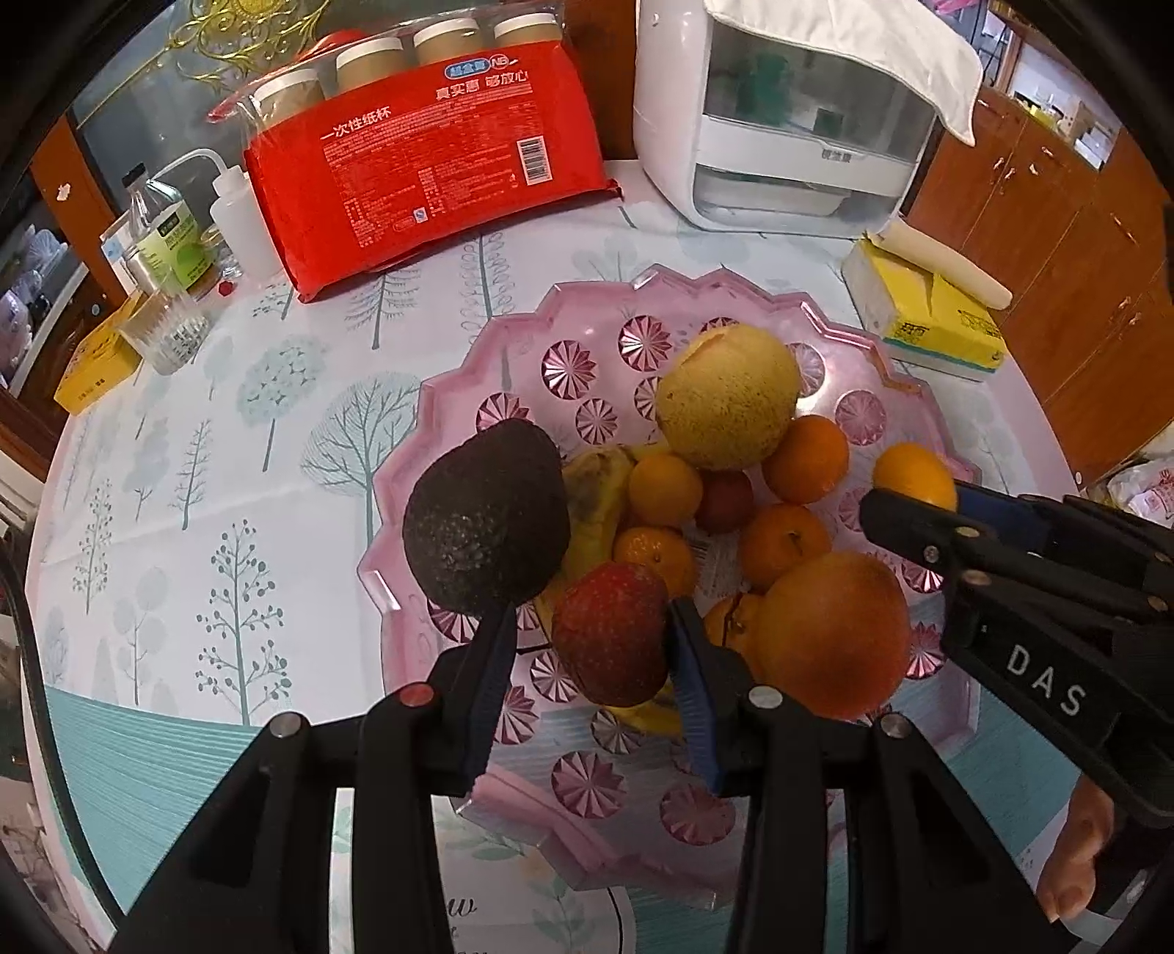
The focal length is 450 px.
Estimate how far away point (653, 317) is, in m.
0.219
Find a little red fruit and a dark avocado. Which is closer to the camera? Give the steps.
Little red fruit: at (609, 621), depth ≈ 9.8 cm
Dark avocado: at (486, 525), depth ≈ 13.3 cm
Depths: 9.8 < 13.3
Closer: little red fruit
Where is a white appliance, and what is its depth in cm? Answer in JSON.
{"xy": [756, 133], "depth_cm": 22.9}
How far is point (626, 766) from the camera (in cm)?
15.0
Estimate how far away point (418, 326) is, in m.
0.290
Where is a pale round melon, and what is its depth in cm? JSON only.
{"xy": [727, 398], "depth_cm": 16.5}
